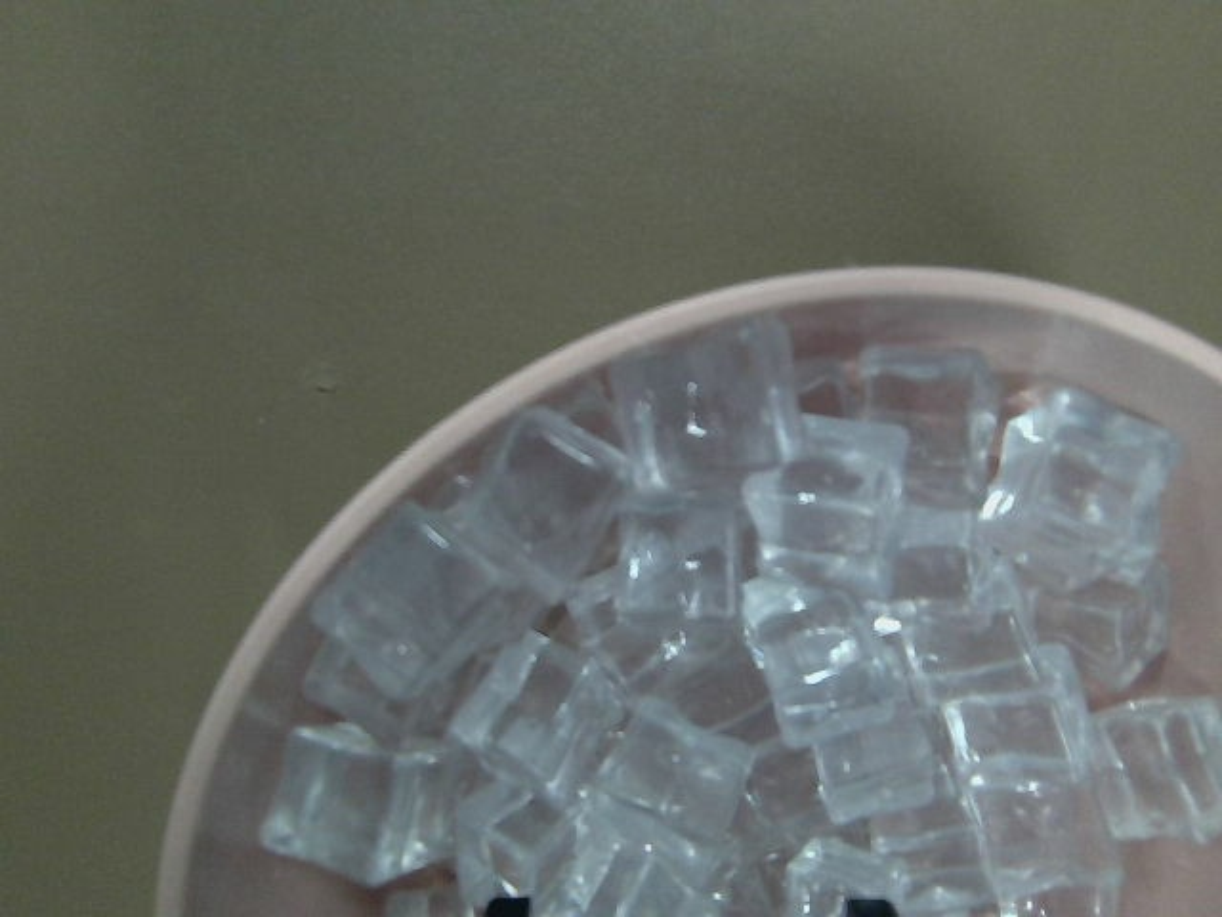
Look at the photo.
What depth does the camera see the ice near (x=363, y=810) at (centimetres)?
It's about 14.4 cm away.
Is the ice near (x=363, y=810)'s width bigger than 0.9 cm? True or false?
True.
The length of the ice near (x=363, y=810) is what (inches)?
My estimate is 1.2 in.
